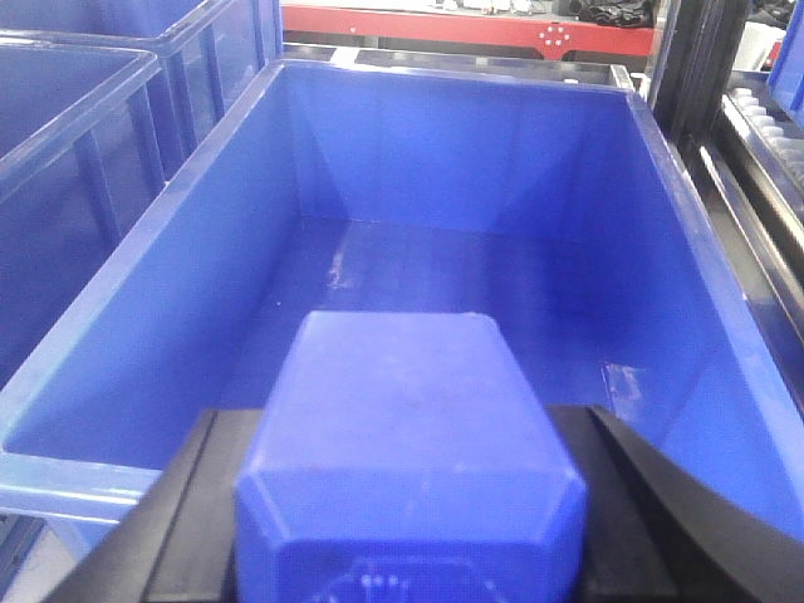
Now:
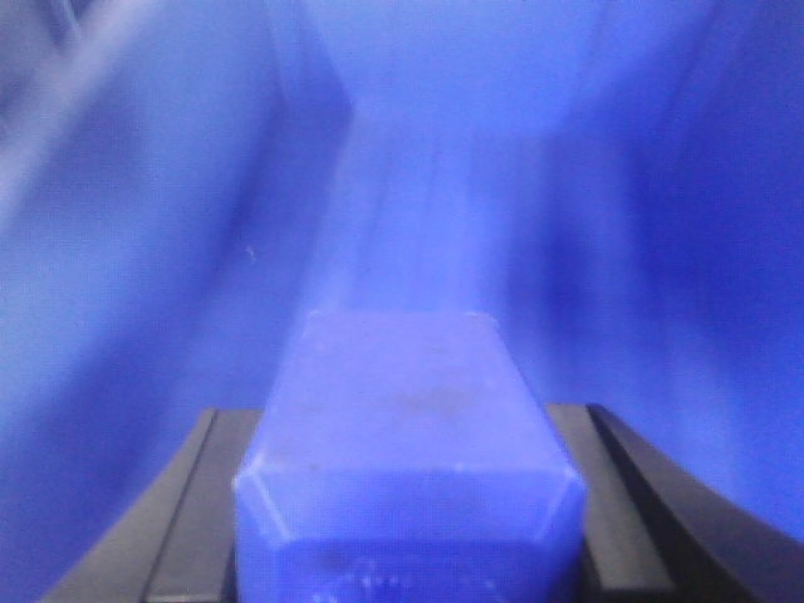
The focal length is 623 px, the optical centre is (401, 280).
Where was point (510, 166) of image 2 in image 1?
[460, 252]
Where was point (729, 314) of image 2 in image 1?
[607, 331]
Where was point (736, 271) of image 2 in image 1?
[608, 302]
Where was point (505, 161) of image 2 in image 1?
[457, 249]
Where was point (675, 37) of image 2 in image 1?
[560, 164]
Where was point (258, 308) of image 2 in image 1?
[283, 336]
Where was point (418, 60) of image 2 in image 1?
[394, 183]
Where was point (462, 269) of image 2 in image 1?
[427, 313]
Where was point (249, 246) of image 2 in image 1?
[276, 299]
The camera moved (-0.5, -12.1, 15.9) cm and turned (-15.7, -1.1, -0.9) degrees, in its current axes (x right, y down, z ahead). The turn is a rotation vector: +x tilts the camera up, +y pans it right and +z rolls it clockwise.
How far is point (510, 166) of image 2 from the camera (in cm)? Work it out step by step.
Same point in image 1: (460, 252)
Lens distortion: small
With the camera's turn undone = (460, 252) rotated by (15.7, 1.1, 0.9) degrees = (477, 75)
Shift in y = 75 - 166 = -91 px
Pixels from centre = 75 - 280 = -205 px
Depth = (focal length * move down - pixels from centre * move ahead) / shift = (623 * (-12.1) - (-205) * 15.9) / (-91) = (-7538.3 - (-3259.5)) / (-91) = -4278.8 / (-91) = 47.0 cm
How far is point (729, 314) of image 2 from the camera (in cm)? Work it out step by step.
Same point in image 1: (607, 331)
Lens distortion: small
With the camera's turn undone = (607, 331) rotated by (15.7, 1.1, 0.9) degrees = (624, 162)
Shift in y = 162 - 314 = -152 px
Pixels from centre = 162 - 280 = -118 px
Depth = (focal length * move down - pixels from centre * move ahead) / shift = (623 * (-12.1) - (-118) * 15.9) / (-152) = (-7538.3 - (-1876.2)) / (-152) = -5662.1 / (-152) = 37.3 cm
